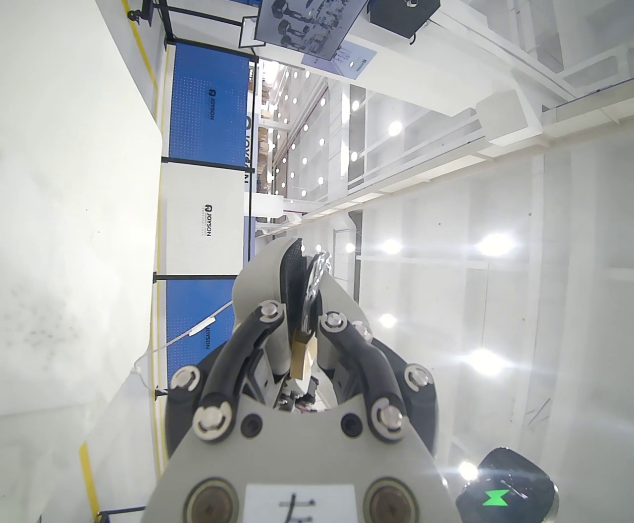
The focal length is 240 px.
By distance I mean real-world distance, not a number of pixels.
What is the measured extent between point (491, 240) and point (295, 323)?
5.134 metres

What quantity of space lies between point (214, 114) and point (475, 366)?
585.9 cm

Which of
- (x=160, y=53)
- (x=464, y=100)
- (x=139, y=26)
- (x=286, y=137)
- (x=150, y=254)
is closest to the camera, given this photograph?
(x=150, y=254)

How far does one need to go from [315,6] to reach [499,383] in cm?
585.3

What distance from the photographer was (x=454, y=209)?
4.287 meters

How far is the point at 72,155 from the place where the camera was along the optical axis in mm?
260

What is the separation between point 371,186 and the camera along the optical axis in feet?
16.170

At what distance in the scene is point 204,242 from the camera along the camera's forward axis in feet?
9.561

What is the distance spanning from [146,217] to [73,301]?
325 millimetres

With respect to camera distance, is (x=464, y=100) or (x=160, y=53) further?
(x=464, y=100)

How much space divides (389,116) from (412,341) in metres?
4.680

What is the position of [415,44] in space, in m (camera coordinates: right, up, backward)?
(1.313, 2.654, -2.711)

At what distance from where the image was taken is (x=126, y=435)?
6.693ft

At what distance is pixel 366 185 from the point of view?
530.2 cm

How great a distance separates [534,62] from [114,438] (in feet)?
20.789

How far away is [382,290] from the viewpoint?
536.5 centimetres

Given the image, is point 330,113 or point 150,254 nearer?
point 150,254

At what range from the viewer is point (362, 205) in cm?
571.3

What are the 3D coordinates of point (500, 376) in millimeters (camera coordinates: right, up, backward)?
(3413, -2043, -3998)

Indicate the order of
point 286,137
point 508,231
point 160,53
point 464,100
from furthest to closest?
point 286,137
point 508,231
point 464,100
point 160,53

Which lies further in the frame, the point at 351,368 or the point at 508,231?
the point at 508,231

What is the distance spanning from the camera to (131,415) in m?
2.168

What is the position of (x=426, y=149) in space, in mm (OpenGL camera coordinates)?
(2244, 2127, -4417)
